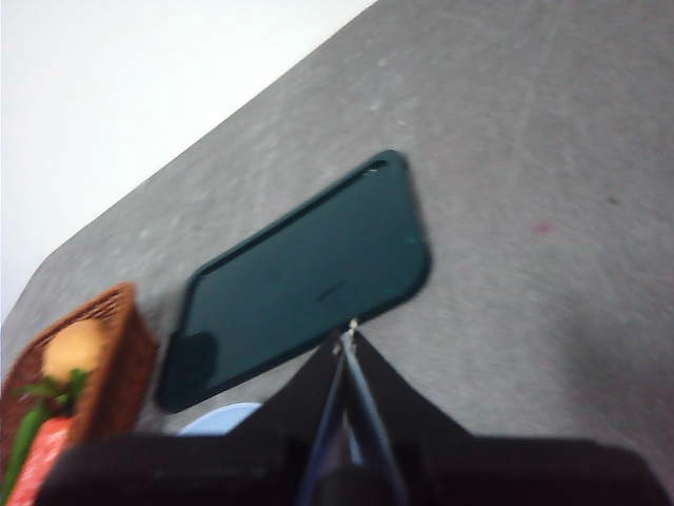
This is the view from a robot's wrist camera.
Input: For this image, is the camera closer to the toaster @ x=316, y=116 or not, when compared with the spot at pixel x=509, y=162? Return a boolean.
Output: This photo doesn't show any toaster.
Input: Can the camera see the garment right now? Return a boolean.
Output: False
